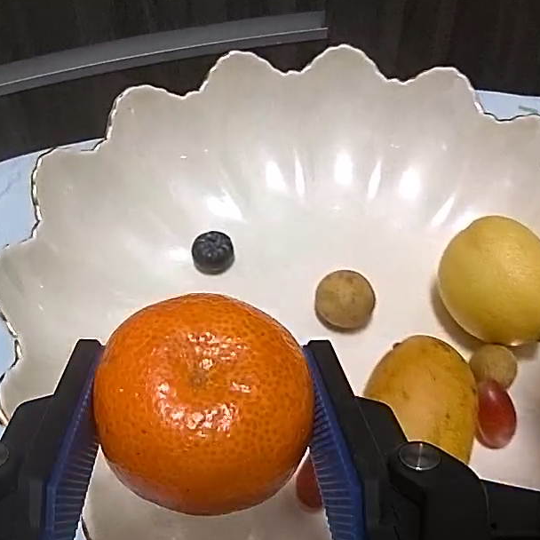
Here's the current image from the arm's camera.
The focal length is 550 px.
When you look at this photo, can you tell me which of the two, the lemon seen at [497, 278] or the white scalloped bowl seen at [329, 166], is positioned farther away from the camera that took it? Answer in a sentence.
Of the lemon seen at [497, 278] and the white scalloped bowl seen at [329, 166], the more remote from the camera is the white scalloped bowl.
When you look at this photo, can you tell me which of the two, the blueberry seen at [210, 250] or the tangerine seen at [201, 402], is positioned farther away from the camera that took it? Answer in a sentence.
Of the blueberry seen at [210, 250] and the tangerine seen at [201, 402], the more remote from the camera is the blueberry.
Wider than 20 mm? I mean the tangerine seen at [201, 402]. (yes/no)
Yes.
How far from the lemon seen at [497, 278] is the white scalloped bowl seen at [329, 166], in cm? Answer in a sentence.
As the crow flies, the white scalloped bowl seen at [329, 166] to the lemon seen at [497, 278] is 12.3 cm.
